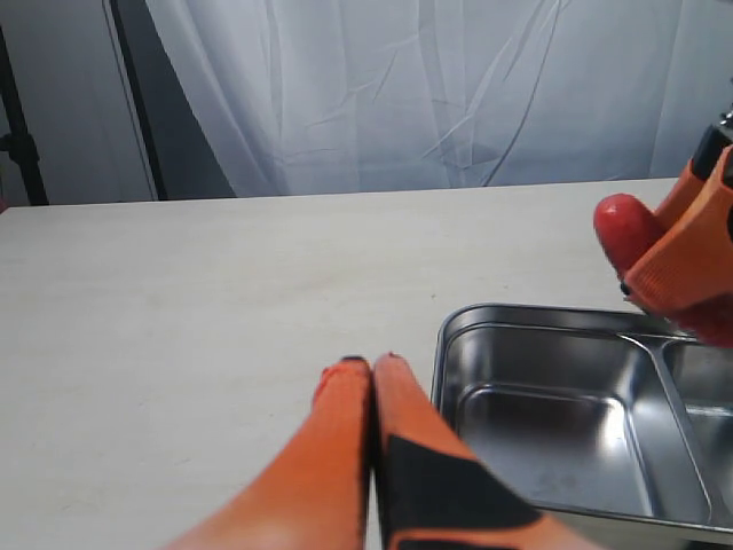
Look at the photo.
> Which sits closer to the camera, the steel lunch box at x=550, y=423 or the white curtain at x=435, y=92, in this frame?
the steel lunch box
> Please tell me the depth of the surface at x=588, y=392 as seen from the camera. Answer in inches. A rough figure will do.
15 in
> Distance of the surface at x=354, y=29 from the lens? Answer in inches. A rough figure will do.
27 in
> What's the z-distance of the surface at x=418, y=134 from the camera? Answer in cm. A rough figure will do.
75 cm
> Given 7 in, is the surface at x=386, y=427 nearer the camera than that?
yes
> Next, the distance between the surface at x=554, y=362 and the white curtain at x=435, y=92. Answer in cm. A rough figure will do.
45 cm
